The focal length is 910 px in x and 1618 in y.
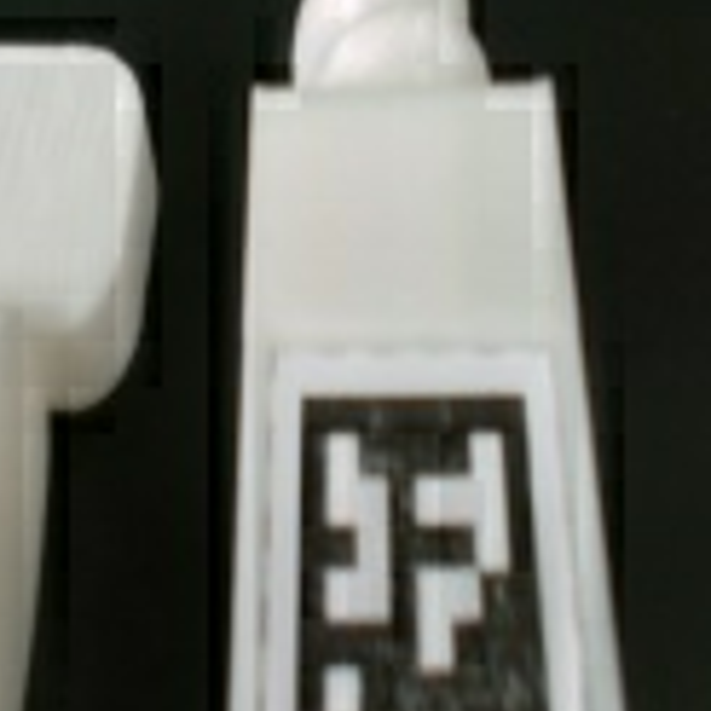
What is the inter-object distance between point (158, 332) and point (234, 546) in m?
0.03

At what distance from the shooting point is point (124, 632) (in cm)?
14.4

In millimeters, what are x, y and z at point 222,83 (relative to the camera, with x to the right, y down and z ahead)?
(-27, -31, 185)

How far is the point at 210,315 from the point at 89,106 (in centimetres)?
2.9

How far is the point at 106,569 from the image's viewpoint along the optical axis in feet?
0.49

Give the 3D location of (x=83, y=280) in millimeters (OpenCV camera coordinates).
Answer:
(-43, -7, 143)

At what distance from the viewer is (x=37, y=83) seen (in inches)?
6.19

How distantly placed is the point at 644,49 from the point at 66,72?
11.0 centimetres

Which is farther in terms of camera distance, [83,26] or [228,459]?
[83,26]

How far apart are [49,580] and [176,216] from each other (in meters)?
0.05

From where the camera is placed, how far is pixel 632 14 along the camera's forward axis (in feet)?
0.61

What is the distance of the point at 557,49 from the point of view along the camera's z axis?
0.605 feet

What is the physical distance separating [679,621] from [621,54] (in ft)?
0.23

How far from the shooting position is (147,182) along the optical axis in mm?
153

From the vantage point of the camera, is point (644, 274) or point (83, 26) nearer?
point (644, 274)

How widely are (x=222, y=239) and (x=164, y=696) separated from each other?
0.05 meters

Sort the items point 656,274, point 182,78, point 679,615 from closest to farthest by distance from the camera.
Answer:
point 679,615, point 656,274, point 182,78

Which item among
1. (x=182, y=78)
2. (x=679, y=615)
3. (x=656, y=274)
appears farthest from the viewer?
(x=182, y=78)

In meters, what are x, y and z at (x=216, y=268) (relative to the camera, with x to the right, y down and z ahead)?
(-0.026, -0.009, 0.169)

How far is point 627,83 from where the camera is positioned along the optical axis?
18.0 centimetres

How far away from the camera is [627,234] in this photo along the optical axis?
0.17 m

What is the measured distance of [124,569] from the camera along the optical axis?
148mm

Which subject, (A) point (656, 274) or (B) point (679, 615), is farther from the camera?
(A) point (656, 274)
